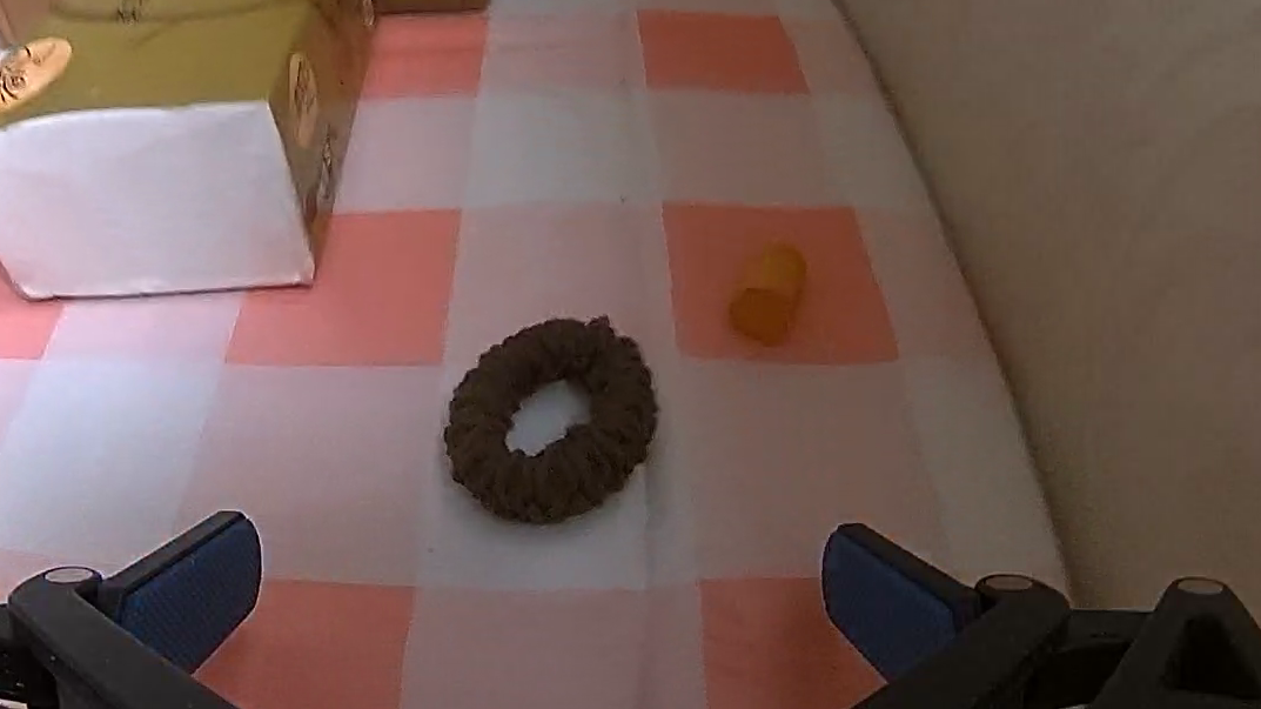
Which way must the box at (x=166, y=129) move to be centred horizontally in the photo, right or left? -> right
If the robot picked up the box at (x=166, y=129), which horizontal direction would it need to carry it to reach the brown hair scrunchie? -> right
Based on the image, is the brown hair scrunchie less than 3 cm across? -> no
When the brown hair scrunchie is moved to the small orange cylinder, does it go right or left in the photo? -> right
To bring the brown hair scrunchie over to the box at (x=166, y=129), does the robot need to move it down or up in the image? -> up
